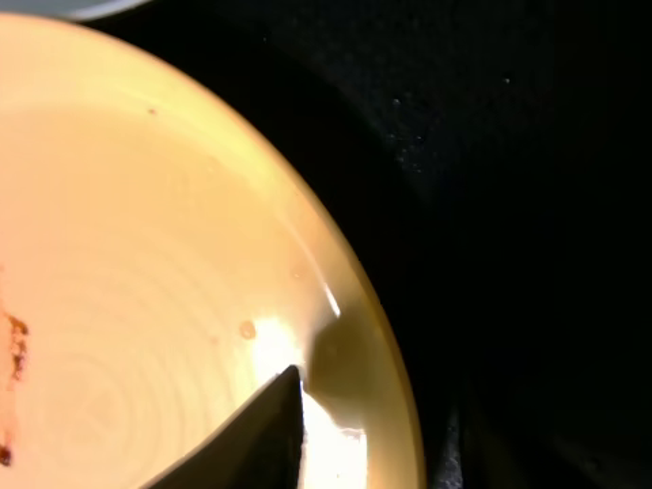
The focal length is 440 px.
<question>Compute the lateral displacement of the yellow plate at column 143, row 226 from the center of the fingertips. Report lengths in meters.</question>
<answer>left: 0.057 meters</answer>
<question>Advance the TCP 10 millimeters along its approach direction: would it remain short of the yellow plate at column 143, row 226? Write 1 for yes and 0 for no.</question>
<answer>1</answer>
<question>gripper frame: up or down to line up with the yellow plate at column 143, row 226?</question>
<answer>up</answer>
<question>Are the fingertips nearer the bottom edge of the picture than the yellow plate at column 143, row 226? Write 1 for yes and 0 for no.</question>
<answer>1</answer>
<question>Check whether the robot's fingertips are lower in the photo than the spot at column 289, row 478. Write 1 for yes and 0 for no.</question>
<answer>0</answer>
